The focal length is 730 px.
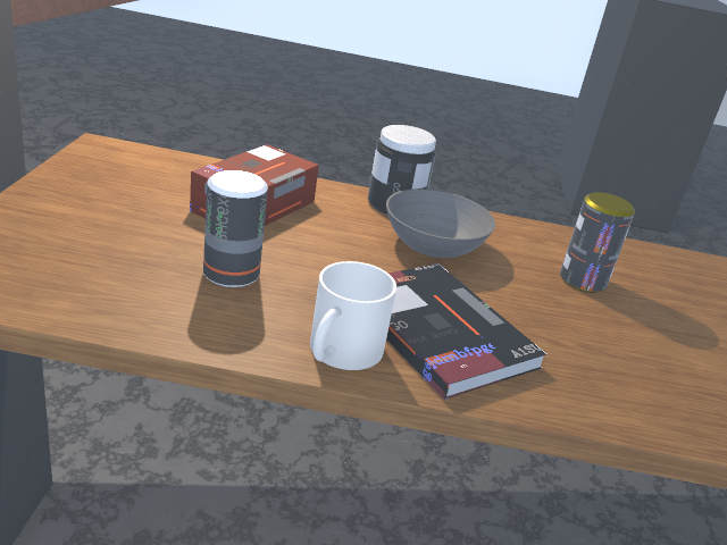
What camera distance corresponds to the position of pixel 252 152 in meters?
1.053

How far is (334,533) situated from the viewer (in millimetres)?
1594

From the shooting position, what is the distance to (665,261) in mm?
1092

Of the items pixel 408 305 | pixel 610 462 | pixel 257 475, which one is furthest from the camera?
pixel 257 475

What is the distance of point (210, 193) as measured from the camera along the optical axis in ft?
2.626

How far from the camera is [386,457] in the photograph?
1.815 meters

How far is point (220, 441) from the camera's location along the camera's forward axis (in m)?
1.782

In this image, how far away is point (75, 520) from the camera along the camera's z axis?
5.018ft

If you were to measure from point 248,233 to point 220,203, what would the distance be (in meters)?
0.046

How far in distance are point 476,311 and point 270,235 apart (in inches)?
11.81

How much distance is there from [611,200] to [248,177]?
0.469m

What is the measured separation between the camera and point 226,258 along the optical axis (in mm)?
827

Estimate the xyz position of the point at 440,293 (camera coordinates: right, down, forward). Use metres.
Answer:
(0.092, 0.025, 0.872)

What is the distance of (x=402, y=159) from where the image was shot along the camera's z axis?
103.2 cm

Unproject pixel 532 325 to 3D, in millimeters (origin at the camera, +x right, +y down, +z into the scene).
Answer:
(205, 64, 879)

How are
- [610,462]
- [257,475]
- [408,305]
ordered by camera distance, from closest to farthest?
[610,462]
[408,305]
[257,475]

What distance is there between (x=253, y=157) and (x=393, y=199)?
0.208m

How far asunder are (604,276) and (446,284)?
22.8 cm

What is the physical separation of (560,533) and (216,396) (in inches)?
36.19

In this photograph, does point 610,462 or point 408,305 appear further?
point 408,305

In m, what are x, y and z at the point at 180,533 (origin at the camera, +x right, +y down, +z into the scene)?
(-0.383, 0.545, 1.539)
